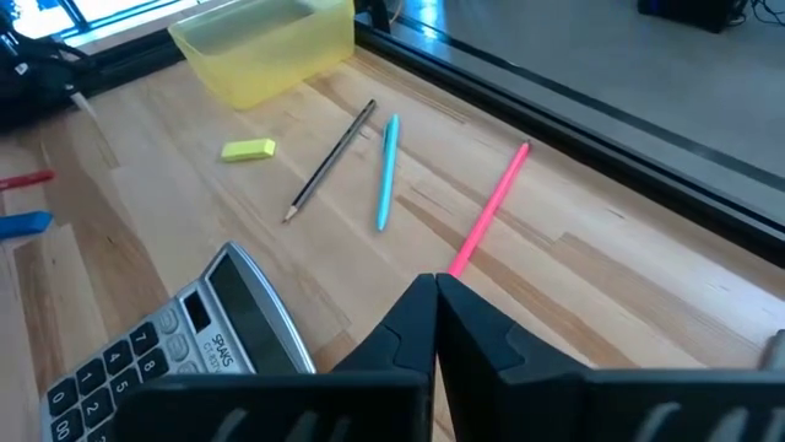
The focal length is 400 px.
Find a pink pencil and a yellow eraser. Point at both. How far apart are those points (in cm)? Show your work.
Pink pencil: pixel (490, 209), depth ≈ 30.9 cm
Yellow eraser: pixel (248, 151), depth ≈ 37.8 cm
Difference across the image ≈ 22.2 cm
Depth difference = 37.8 - 30.9 = 6.9 cm
Total distance = √(difference across the image² + depth difference²) = √(22.2² + 6.9²) = 23.2 cm
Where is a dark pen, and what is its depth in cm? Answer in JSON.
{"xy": [330, 161], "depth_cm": 36.4}
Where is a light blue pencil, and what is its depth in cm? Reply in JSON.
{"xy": [386, 173], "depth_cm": 34.3}
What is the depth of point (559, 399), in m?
0.04
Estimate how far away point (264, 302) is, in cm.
22.7
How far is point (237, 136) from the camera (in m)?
0.41
